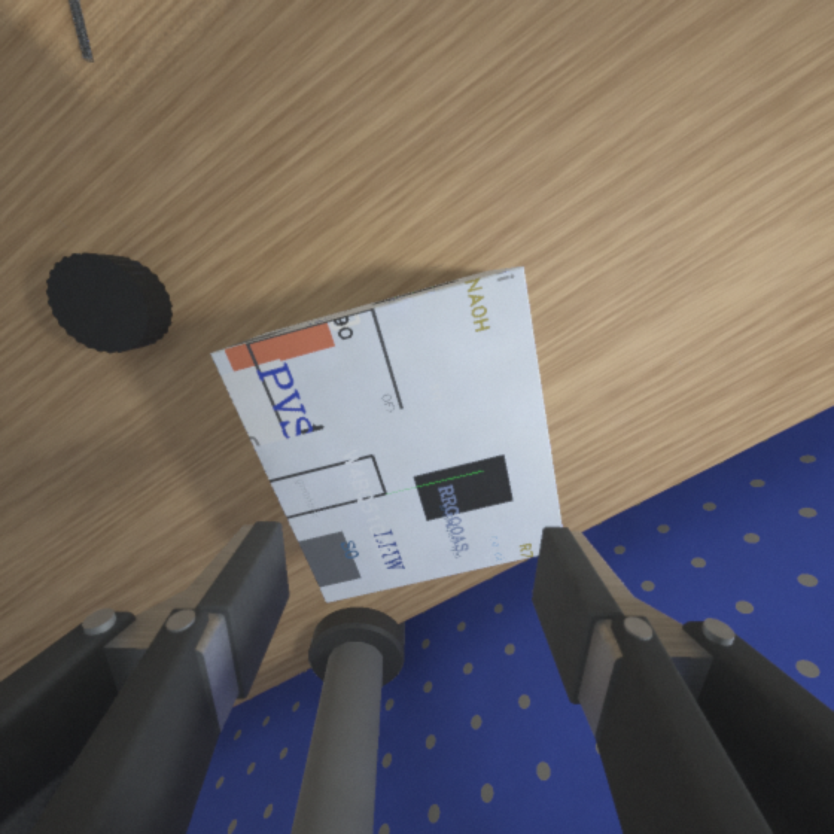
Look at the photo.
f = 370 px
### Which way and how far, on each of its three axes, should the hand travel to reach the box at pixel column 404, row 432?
Left by 0.005 m / up by 0.002 m / forward by 0.097 m

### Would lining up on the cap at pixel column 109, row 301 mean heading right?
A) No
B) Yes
A

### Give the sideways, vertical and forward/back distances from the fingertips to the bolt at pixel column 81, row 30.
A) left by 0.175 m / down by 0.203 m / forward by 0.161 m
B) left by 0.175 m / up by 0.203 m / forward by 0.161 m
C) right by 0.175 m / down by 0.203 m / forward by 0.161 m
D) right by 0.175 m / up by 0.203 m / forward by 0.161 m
B

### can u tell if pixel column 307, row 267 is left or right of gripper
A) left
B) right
A

